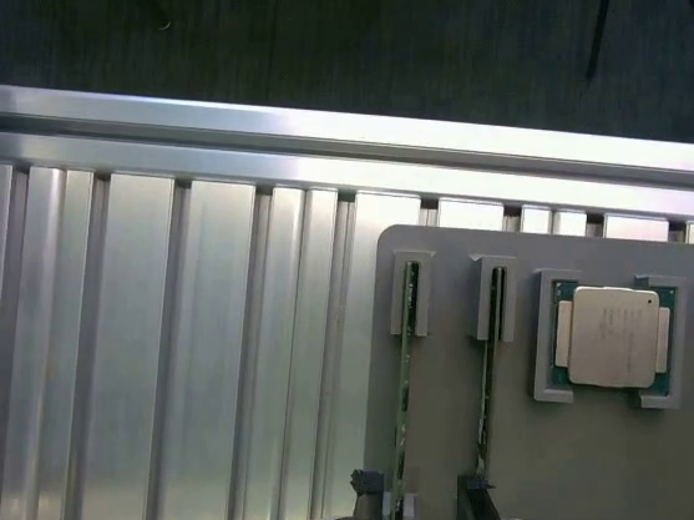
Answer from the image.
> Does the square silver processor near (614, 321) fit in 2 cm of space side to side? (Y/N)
N
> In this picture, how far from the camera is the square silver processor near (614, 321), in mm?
Somewhere near 213 mm.
